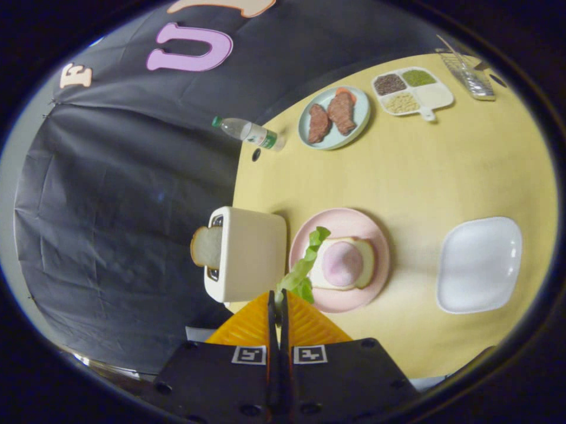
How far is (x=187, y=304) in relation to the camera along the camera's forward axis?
807mm

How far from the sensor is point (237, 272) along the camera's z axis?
0.355 meters

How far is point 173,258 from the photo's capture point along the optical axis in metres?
0.801

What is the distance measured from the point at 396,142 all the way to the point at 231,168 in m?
0.854

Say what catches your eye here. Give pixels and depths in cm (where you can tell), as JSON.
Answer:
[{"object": "bread", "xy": [364, 259], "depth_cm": 29.1}, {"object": "counter", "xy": [429, 171], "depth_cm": 24.4}, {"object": "pink ham slice", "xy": [342, 263], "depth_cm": 31.9}, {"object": "pink plate", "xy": [370, 235], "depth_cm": 29.5}, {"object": "greens", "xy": [305, 268]}, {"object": "white divided dish", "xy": [413, 91]}]

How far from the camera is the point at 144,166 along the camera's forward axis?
732 millimetres

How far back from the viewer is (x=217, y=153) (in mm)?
942

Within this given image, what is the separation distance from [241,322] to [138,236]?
89.8cm

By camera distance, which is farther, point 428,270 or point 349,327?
point 349,327

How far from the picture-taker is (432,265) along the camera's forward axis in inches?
8.45

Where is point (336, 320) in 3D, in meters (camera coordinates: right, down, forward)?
(0.107, 0.244, 0.314)

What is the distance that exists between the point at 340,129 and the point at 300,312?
0.416 metres

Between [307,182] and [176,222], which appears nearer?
[307,182]

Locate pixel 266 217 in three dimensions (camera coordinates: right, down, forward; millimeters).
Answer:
(-37, 13, 430)

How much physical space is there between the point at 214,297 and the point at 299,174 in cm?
39.2

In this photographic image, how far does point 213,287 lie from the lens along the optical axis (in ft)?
1.180

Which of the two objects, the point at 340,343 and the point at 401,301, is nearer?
the point at 340,343

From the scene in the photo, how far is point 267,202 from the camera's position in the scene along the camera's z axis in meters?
0.574
